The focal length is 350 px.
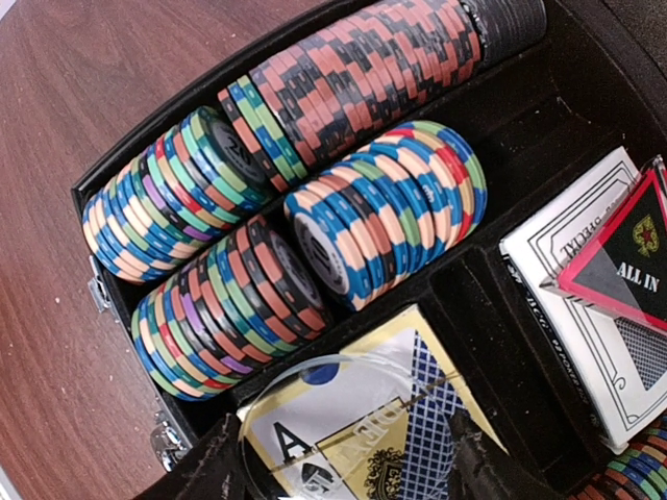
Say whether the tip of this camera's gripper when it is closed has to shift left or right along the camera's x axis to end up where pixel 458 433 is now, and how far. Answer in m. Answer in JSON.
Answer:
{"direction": "right", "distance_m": 0.031}

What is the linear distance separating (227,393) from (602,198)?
0.457 feet

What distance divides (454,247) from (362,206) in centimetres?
3.4

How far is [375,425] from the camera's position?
93 mm

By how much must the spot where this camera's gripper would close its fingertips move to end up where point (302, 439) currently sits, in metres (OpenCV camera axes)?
(-0.012, 0.002, 0.002)

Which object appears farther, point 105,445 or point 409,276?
point 105,445

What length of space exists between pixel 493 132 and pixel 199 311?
118mm

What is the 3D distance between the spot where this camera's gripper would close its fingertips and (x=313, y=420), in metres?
0.010

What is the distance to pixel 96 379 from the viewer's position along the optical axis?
0.136 meters

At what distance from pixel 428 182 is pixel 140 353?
0.304 ft

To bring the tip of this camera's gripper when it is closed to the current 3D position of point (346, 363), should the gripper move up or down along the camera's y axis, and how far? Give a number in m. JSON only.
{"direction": "up", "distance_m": 0.022}

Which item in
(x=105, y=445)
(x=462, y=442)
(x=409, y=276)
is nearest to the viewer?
(x=462, y=442)

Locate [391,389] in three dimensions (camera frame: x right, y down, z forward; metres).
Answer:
(0.015, 0.040, 0.094)

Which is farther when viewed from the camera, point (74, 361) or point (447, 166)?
point (74, 361)

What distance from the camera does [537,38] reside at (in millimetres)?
101

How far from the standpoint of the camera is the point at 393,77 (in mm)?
93

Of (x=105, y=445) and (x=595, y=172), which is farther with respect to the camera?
(x=105, y=445)

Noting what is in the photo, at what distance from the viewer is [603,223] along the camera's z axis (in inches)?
3.59

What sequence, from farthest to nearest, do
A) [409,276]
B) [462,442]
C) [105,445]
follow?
[105,445], [409,276], [462,442]

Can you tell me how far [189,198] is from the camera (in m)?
0.094

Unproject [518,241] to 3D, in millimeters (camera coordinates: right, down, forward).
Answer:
(54, -2, 97)

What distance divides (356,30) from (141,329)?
10.7cm

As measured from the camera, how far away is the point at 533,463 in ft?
0.304

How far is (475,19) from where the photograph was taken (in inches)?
3.58

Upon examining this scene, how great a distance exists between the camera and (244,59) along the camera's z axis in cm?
10.7

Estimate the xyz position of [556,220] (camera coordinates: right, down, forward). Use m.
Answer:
(0.068, -0.009, 0.096)

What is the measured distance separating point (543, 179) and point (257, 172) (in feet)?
0.325
